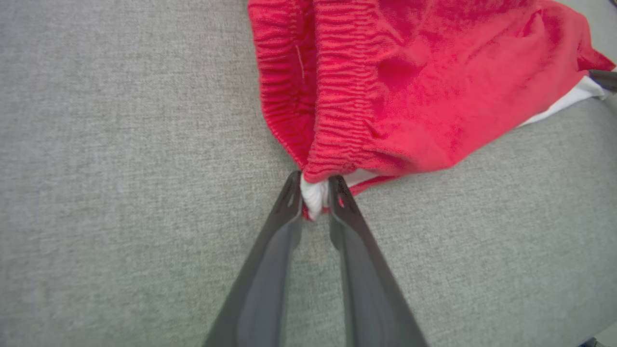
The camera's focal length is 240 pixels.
Operator: What depth does the camera see the surface at (75, 240) at, in centimetres? A rough figure will do.
Robot: 9 centimetres
Operator: What depth does the camera see the surface at (523, 231) at, in centimetres? A rough figure will do.
Robot: 13 centimetres
Operator: What depth does the camera see the surface at (128, 134) at, in centimetres? A rough figure will do.
Robot: 10 centimetres
Operator: What depth does the camera see the surface at (211, 240) at, in centimetres? A rough figure will do.
Robot: 10 centimetres
Operator: What depth does the camera see the surface at (388, 220) at, in centimetres? A rough figure will do.
Robot: 11 centimetres
Operator: What depth does the camera see the surface at (218, 269) at, in centimetres? A rough figure will do.
Robot: 10 centimetres
